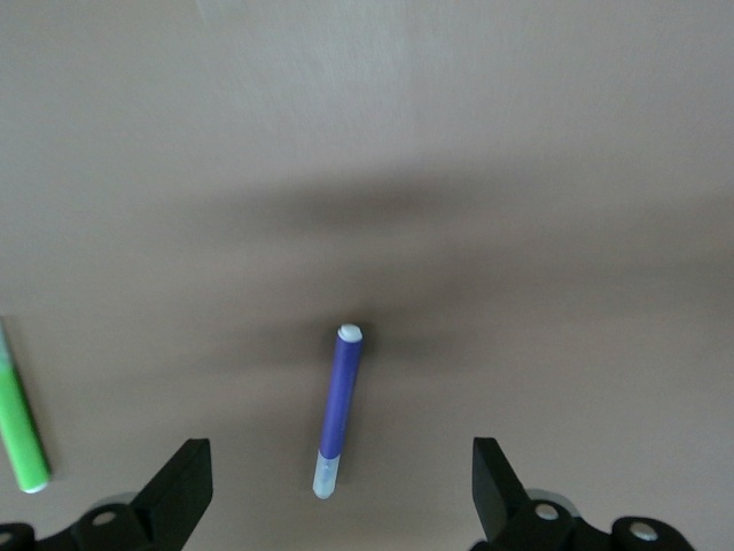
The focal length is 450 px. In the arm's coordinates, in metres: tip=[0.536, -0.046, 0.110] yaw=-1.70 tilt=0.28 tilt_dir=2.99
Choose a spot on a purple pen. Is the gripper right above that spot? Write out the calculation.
Purple pen: at (348, 350)
Going straight down, the gripper lands at: (354, 316)
Error right in the picture ≈ -0.004 m
Error up in the picture ≈ -0.020 m
Picture right, in the arm's axes = (cos(yaw), sin(yaw)) = (cos(-1.70), sin(-1.70)) = (-0.129, -0.992)
Picture up, in the arm's axes = (-sin(yaw), cos(yaw)) = (0.992, -0.129)
Move = error right * picture right + error up * picture up = -0.004 * (-0.129, -0.992) + (-0.020) * (0.992, -0.129) = (-0.019, 0.007) m
Goal = tip + move = (0.536, -0.046) + (-0.019, 0.007) = (0.517, -0.039) m
Distance to move = sqrt((-0.019)^2 + 0.007^2) = 0.02025 m
Lined up (within 0.02 m)? 0.02025 >= 0.02, so no
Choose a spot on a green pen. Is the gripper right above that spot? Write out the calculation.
Green pen: at (18, 435)
Going straight down, the gripper lands at: (354, 316)
Error right in the picture ≈ -0.222 m
Error up in the picture ≈ -0.077 m
Picture right, in the arm's axes = (cos(yaw), sin(yaw)) = (cos(-1.70), sin(-1.70)) = (-0.129, -0.992)
Picture up, in the arm's axes = (-sin(yaw), cos(yaw)) = (0.992, -0.129)
Move = error right * picture right + error up * picture up = -0.222 * (-0.129, -0.992) + (-0.077) * (0.992, -0.129) = (-0.048, 0.230) m
Goal = tip + move = (0.536, -0.046) + (-0.048, 0.230) = (0.488, 0.184) m
Distance to move = sqrt((-0.048)^2 + 0.230^2) = 0.235 m
Lined up (within 0.02 m)? 0.235 >= 0.02, so no
